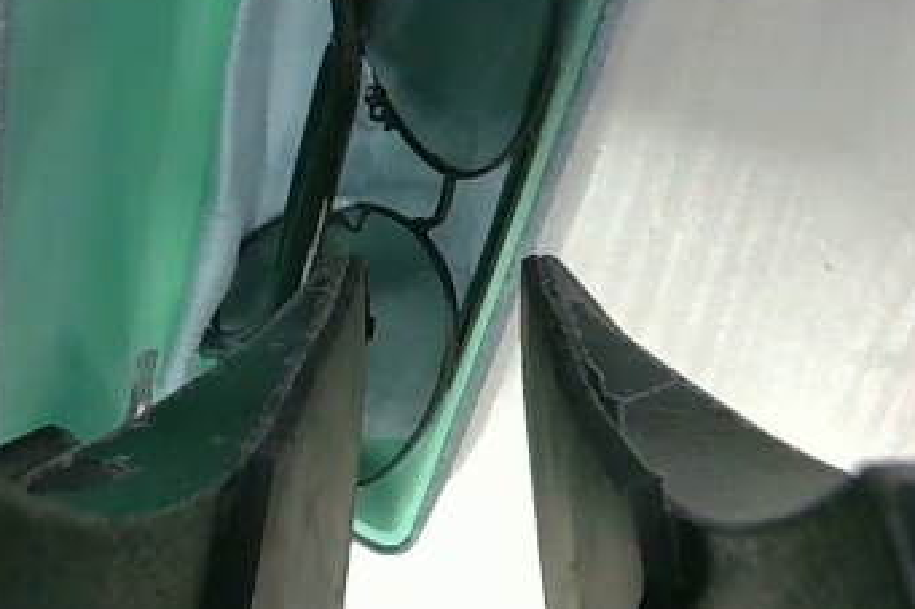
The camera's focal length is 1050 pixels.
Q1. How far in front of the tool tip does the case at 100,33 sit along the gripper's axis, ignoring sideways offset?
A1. Approx. 28 mm.

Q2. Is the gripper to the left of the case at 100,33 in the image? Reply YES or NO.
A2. NO

